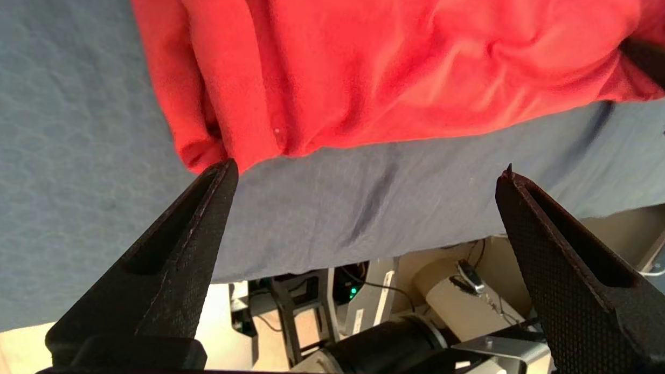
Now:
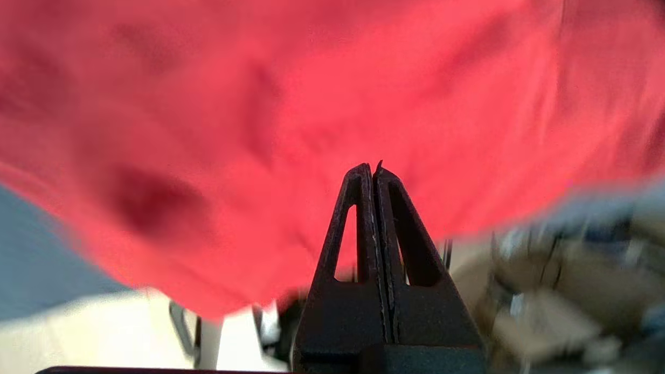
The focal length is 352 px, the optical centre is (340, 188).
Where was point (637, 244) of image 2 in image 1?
hidden
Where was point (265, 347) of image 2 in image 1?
[234, 321]
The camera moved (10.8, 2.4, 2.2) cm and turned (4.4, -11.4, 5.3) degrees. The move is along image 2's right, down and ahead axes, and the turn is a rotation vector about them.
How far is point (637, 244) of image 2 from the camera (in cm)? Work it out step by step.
In image 1: hidden, so can't triangulate
Depth by eye: about 113.5 cm
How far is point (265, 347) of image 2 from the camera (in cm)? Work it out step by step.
In image 1: (234, 321)
Lens distortion: small
Corrected for the turn = (234, 321) rotated by (-4.4, 11.4, -5.3) degrees = (318, 354)
Parallax in x = 318 - 265 = 53 px
Pixels from centre = 318 - 340 = -22 px
Depth = (focal length * move right - pixels from centre * move ahead) / parallax = (352 * 10.8 - (-22) * 2.2) / 53 = (3801.6 - (-48.4)) / 53 = 3850 / 53 = 72.6 cm
